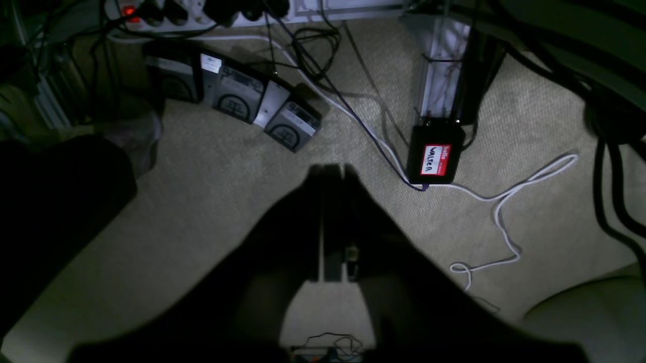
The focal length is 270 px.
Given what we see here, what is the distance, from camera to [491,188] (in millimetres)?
747

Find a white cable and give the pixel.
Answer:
(505,196)

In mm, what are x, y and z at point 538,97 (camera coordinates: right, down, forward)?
(458, -190, 593)

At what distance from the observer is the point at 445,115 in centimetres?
56.1

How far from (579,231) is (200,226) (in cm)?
116.4

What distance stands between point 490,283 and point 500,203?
39.4cm

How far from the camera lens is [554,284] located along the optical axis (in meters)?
0.96

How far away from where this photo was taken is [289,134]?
619 millimetres

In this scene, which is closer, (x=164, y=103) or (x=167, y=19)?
(x=167, y=19)

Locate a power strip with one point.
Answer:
[198,14]

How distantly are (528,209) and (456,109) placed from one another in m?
0.44

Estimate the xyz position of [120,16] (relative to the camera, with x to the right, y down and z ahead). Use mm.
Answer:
(-329, -266, 426)

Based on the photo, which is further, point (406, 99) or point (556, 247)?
point (556, 247)

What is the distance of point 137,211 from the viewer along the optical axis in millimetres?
871

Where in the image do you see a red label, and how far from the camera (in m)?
(435,156), 0.591 m

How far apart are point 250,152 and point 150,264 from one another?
2.293 ft

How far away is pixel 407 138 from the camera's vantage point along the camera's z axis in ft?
2.14

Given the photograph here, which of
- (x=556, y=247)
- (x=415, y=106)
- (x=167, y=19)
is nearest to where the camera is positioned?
(x=167, y=19)

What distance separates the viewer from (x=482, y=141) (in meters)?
0.67

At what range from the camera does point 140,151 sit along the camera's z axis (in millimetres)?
650
